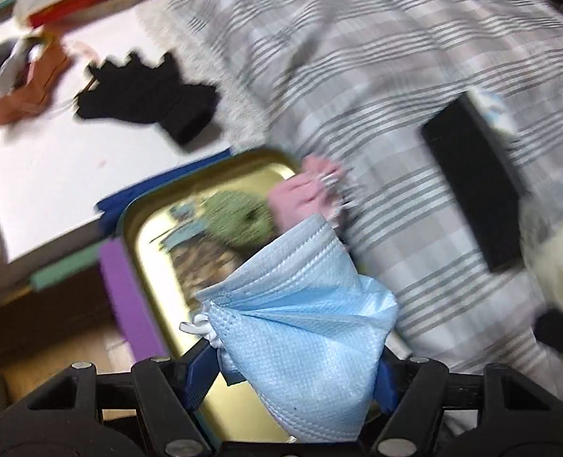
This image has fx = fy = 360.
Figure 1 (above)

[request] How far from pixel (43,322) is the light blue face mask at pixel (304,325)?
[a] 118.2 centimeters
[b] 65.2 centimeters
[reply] [b] 65.2 centimeters
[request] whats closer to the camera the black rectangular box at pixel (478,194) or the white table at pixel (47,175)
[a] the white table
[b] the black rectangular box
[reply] [b] the black rectangular box
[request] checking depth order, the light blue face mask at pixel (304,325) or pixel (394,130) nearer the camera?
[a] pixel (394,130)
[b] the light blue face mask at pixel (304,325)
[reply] [b] the light blue face mask at pixel (304,325)
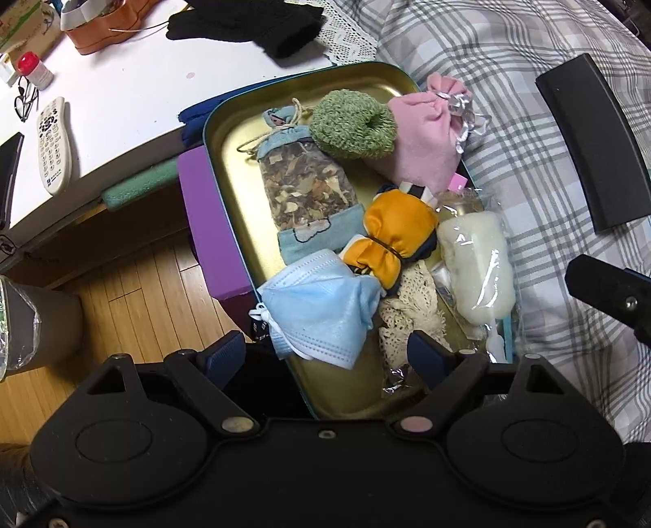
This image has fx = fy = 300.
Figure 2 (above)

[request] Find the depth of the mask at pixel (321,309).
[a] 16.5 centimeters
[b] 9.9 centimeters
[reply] [a] 16.5 centimeters
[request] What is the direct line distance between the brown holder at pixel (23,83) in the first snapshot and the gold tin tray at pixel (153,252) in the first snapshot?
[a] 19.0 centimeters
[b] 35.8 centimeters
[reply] [b] 35.8 centimeters
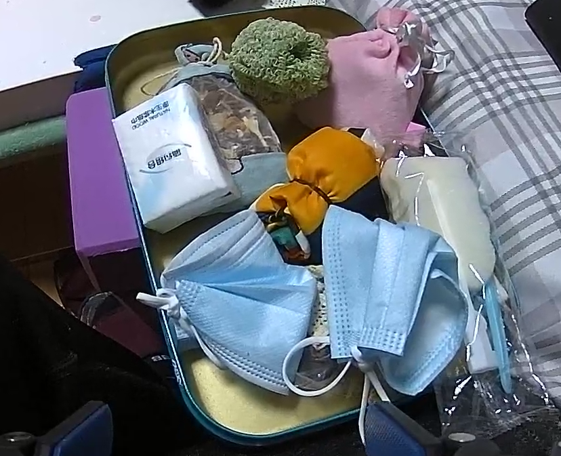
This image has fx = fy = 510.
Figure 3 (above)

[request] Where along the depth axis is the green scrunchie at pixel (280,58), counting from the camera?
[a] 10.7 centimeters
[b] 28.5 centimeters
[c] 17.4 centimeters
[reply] [b] 28.5 centimeters
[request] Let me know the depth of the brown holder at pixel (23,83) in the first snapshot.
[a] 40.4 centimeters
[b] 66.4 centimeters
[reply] [a] 40.4 centimeters
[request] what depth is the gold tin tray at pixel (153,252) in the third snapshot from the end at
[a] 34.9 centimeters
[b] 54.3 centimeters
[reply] [a] 34.9 centimeters
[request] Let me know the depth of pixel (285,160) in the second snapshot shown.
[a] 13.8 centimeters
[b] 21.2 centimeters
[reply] [b] 21.2 centimeters
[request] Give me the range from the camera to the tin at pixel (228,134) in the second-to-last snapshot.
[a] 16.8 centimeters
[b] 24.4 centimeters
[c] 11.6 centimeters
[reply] [b] 24.4 centimeters
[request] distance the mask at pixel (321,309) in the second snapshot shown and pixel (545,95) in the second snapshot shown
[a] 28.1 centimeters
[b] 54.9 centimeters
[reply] [a] 28.1 centimeters
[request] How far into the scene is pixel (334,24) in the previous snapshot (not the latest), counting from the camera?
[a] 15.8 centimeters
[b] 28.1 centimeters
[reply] [b] 28.1 centimeters
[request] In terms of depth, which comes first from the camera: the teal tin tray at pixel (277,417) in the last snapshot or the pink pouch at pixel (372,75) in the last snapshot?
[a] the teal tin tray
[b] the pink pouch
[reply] [a] the teal tin tray
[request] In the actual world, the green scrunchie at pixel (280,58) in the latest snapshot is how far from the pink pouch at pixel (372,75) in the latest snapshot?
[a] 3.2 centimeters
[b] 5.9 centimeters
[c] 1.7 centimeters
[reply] [b] 5.9 centimeters
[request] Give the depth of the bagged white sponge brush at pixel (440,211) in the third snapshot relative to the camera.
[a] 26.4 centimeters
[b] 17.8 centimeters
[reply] [a] 26.4 centimeters
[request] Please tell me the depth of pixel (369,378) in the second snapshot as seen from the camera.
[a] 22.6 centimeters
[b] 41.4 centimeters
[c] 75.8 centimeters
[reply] [a] 22.6 centimeters
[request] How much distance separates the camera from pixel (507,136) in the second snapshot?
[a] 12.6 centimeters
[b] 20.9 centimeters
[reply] [b] 20.9 centimeters
